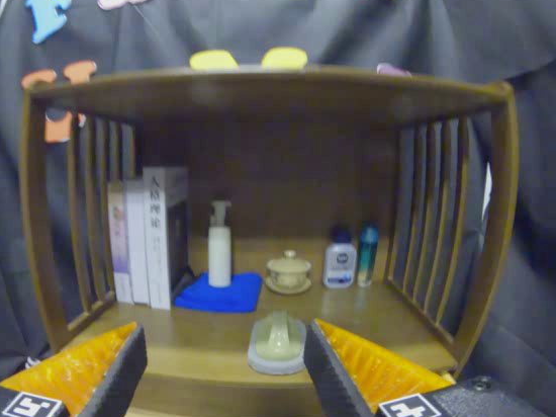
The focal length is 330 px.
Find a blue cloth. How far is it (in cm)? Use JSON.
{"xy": [204, 298], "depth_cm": 53.8}
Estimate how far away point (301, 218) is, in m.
0.625
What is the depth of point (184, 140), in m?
0.627
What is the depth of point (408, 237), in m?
0.522
